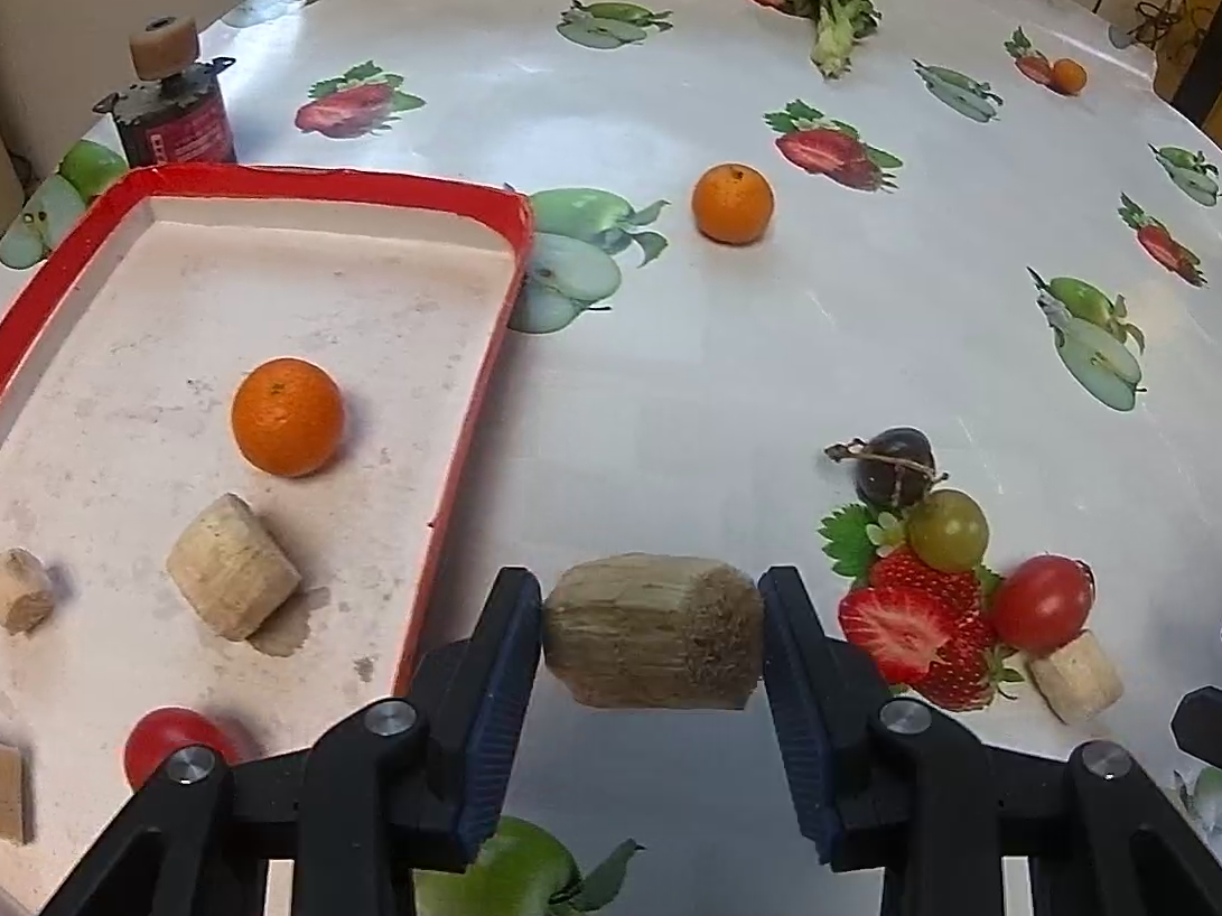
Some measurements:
Query: With view-space z negative in front of the camera, would the smaller orange at pixel (734, 198) or the red tomato at pixel (1045, 597) have a z of greater magnitude? Answer the red tomato at pixel (1045, 597) or the smaller orange at pixel (734, 198).
Result: The smaller orange.
Query: Making a collage where they overlap and the real depth order is kept, which of the smaller orange at pixel (734, 198) or the red tomato at pixel (1045, 597) goes in front?
Result: The red tomato.
Query: Suppose the arm on whichever side of the frame is closer handles the red tomato at pixel (1045, 597). Is that the left-side arm?
Result: No.
Query: Reading the image from its top edge downward, does the red tomato at pixel (1045, 597) come before the smaller orange at pixel (734, 198)?
Result: No.
Query: Would pushing the smaller orange at pixel (734, 198) away from the red tomato at pixel (1045, 597) send it rightward in this image?
Result: No.
